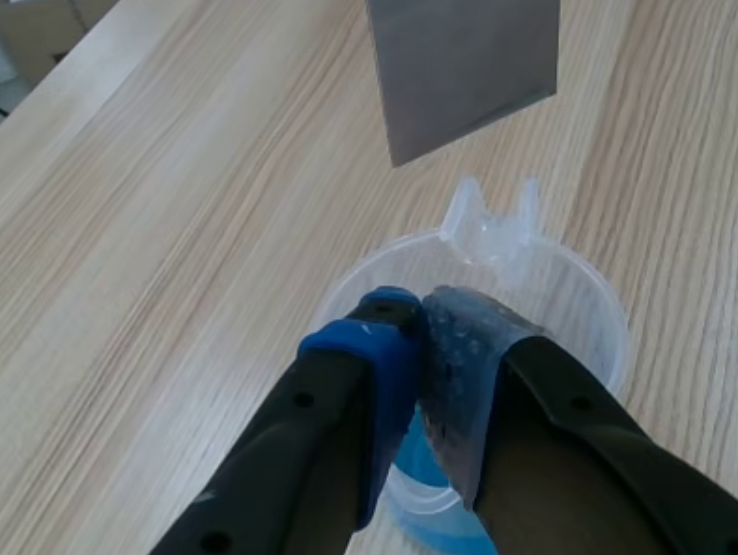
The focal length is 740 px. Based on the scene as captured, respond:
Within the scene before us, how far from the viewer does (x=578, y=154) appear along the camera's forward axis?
386 millimetres

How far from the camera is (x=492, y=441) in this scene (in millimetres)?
107

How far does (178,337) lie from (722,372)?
23.7 cm

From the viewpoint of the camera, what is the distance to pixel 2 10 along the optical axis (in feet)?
6.049

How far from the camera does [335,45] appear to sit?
1.635ft

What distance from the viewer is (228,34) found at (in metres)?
0.534

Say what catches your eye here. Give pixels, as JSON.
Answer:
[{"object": "beaker", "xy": [570, 292]}]

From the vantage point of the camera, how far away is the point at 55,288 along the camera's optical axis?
0.385m

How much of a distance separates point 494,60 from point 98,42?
48.5cm

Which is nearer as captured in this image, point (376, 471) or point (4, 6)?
point (376, 471)

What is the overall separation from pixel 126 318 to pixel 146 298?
0.015 meters

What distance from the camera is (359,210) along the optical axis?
1.267 feet

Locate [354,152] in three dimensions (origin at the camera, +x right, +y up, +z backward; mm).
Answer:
(-9, 70, -418)

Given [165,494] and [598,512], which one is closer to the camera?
[598,512]

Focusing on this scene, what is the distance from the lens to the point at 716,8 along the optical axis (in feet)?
1.477

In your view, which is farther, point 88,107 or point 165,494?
point 88,107

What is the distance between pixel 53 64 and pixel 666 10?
1.840 metres

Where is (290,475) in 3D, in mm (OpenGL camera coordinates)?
(-8, -21, -78)
